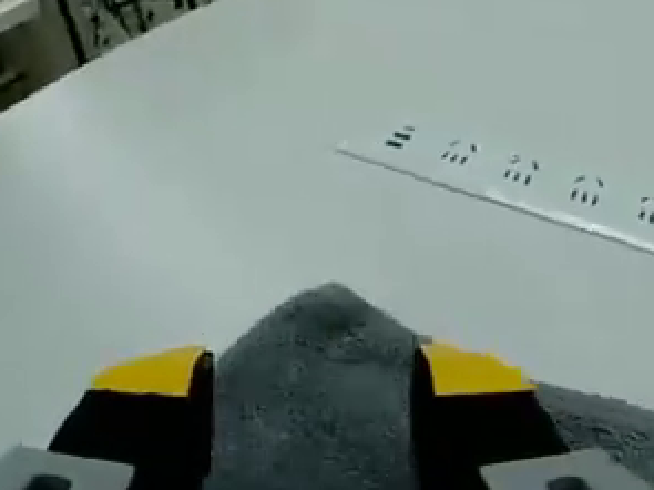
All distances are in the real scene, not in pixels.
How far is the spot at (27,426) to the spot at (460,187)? 26.3 cm
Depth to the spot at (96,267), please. Around 26.0 cm.
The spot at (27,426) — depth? 18.4 cm from the camera.
